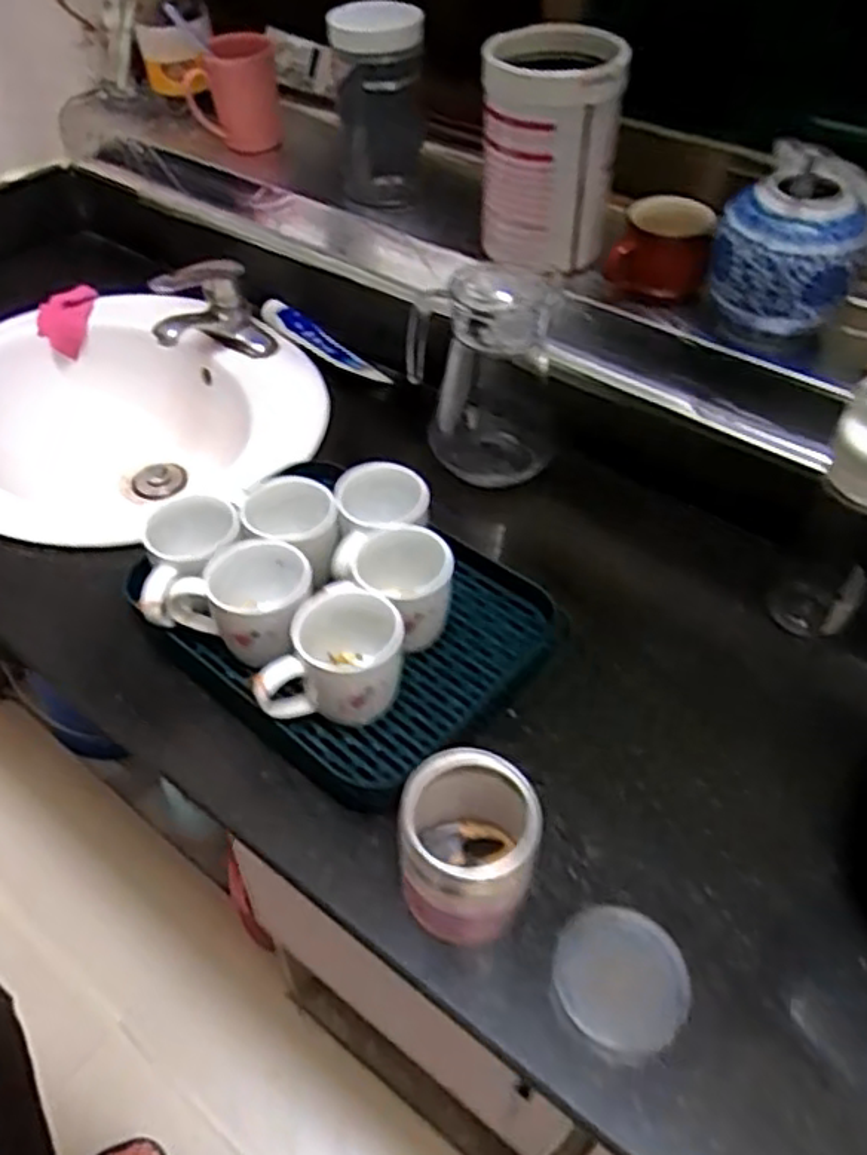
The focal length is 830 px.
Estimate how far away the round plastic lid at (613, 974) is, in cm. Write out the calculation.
Opposite edges: (622, 907), (622, 1060)
Real span ≈ 9.8 cm
Span in pixels = 1060 − 907 = 153 px
Distance from the camera = focal length × real span ÷ span in pixels = 830 × 9.8 ÷ 153 = 53.2 cm
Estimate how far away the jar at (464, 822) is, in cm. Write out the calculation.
Opposite edges: (469, 746), (469, 946)
Real span ≈ 13.2 cm
Span in pixels = 946 − 746 = 200 px
Distance from the camera = focal length × real span ÷ span in pixels = 830 × 13.2 ÷ 200 = 54.8 cm
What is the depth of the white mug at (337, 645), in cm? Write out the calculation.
Opposite edges: (253, 677), (401, 677)
Real span ≈ 11.6 cm
Span in pixels = 401 − 253 = 148 px
Distance from the camera = focal length × real span ÷ span in pixels = 830 × 11.6 ÷ 148 = 65.1 cm
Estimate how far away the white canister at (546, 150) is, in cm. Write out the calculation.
Opposite edges: (562, 23), (523, 268)
Real span ≈ 24.1 cm
Span in pixels = √((562 − 523)² + (268 − 23)²) = 248 px
Distance from the camera = focal length × real span ÷ span in pixels = 830 × 24.1 ÷ 248 = 80.7 cm
